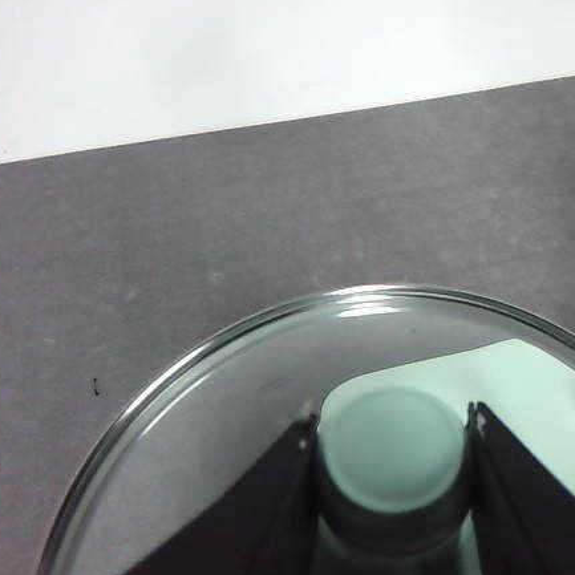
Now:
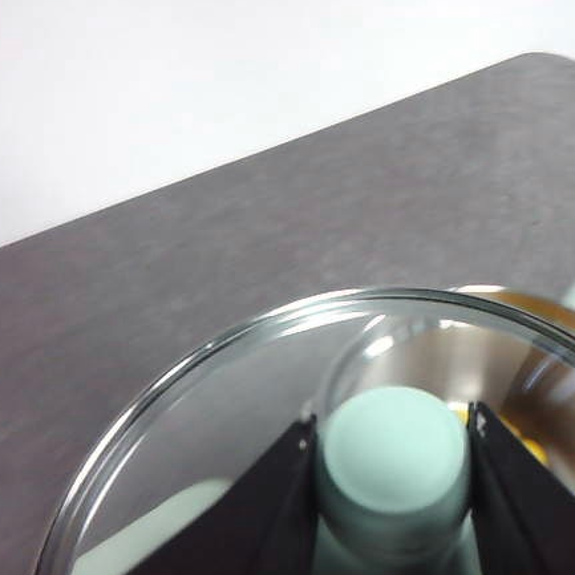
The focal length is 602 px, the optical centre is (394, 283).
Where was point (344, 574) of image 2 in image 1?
moved
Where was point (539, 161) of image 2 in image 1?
out of view
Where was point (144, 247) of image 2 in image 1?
[465, 139]
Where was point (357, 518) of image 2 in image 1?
moved
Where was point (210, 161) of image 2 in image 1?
[528, 75]
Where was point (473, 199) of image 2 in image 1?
out of view
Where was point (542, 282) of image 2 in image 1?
out of view
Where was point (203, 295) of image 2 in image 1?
[513, 193]
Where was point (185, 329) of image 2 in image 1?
[497, 217]
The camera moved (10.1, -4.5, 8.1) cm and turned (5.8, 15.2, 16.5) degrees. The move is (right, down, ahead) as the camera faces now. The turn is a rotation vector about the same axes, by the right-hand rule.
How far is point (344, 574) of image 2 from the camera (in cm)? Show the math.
Same point in image 1: it moved, so can't triangulate
Estimated depth ≈ 11.0 cm
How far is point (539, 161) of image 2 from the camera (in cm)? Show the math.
Same point in image 1: out of view, so can't triangulate
Estimated depth ≈ 69.0 cm
